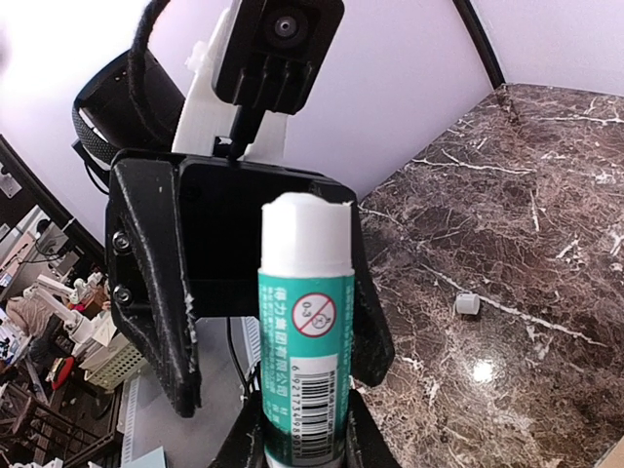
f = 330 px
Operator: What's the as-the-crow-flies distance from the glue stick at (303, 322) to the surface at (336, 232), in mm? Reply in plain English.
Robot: The estimated distance from the surface at (336, 232) to the glue stick at (303, 322) is 21 millimeters.
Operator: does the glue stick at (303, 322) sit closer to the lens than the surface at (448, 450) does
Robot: Yes.
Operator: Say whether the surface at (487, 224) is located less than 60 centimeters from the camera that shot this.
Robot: Yes.
